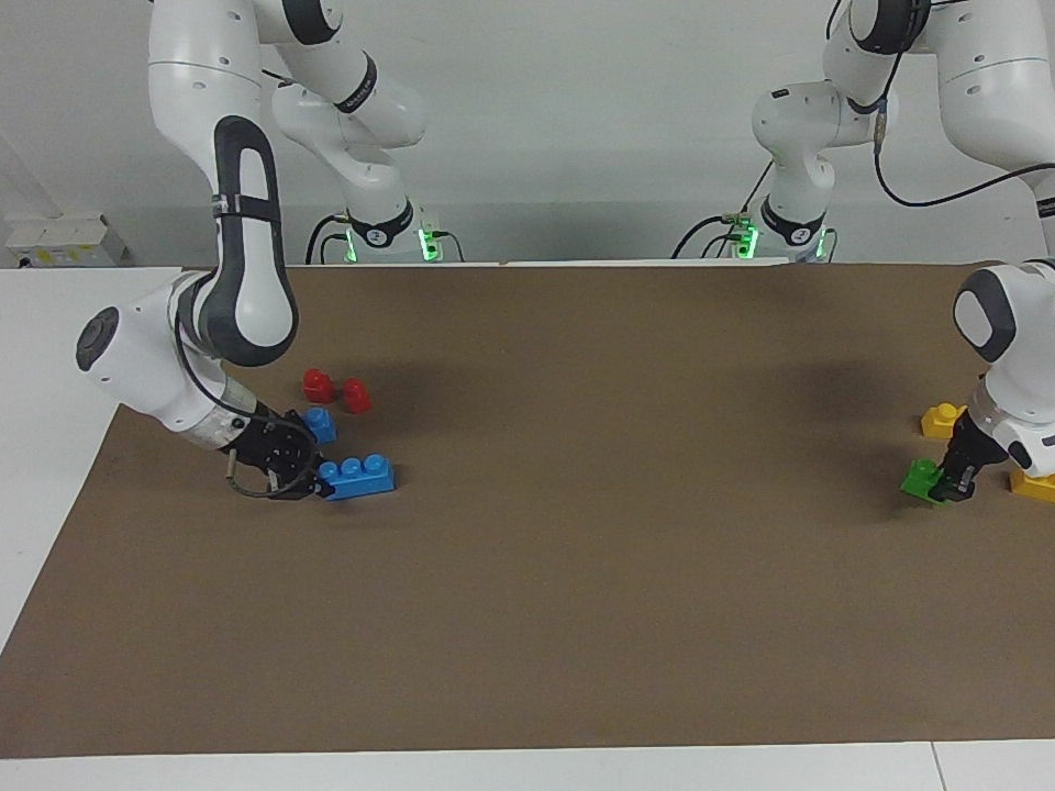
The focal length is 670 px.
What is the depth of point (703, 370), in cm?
110.7
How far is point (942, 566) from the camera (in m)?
0.918
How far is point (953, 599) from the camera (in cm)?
89.3
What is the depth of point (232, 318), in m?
0.688
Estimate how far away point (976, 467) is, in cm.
84.2
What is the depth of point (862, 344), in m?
1.140
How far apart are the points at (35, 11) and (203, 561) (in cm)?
133.2
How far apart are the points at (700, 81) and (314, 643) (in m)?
1.454
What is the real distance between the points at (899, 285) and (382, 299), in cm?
92.7
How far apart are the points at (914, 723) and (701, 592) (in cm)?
28.5
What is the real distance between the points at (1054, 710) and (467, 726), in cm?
70.6
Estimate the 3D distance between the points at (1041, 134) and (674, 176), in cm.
119.2
